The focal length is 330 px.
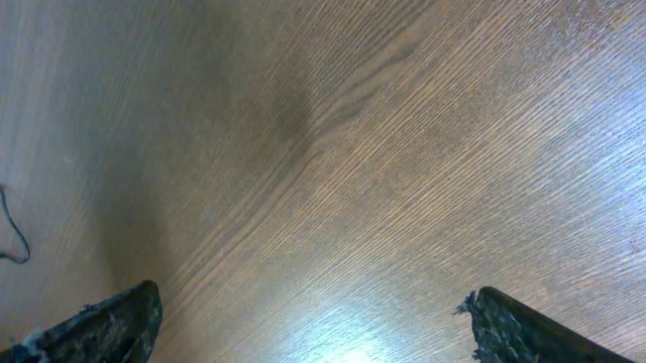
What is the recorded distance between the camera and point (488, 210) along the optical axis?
0.721 ft

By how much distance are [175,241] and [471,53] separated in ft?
1.065

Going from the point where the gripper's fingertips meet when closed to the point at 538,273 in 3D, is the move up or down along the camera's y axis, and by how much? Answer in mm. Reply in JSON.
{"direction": "down", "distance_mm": 28}

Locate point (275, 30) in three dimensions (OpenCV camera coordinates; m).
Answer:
(-0.033, -0.111, 0.241)

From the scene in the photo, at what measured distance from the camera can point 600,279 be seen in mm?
206

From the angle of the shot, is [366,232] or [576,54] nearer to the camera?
[576,54]

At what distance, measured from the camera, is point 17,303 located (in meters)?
0.556

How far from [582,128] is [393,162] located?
112 mm

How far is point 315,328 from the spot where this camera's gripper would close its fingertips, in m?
0.239

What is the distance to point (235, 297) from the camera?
339mm

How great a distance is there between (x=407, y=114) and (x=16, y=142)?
0.490m

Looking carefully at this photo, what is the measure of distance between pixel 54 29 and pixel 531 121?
43.9 cm

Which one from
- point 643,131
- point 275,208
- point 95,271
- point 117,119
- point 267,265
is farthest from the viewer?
point 95,271

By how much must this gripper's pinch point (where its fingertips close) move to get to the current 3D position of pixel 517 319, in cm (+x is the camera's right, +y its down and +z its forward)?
(4.6, -0.3, -2.0)

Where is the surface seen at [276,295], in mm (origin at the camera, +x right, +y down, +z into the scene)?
(-43, 112, 316)

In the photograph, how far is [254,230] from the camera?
30.3 cm

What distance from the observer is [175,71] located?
28.7 centimetres

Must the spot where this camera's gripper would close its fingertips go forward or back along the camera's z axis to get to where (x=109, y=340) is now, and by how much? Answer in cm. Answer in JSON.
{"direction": "back", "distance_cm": 2.3}

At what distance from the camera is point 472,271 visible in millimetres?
236

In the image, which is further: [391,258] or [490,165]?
[391,258]

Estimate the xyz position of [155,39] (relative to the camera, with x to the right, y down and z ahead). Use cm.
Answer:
(-14.4, -12.4, 28.5)

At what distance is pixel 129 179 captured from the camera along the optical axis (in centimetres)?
35.1

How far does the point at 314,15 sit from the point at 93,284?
454 millimetres

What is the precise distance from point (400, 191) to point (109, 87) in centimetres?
29.9

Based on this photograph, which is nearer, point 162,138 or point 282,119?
point 282,119

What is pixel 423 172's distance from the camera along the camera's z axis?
22.9 cm

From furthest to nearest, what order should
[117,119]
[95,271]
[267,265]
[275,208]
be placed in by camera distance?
[95,271] > [117,119] > [267,265] > [275,208]
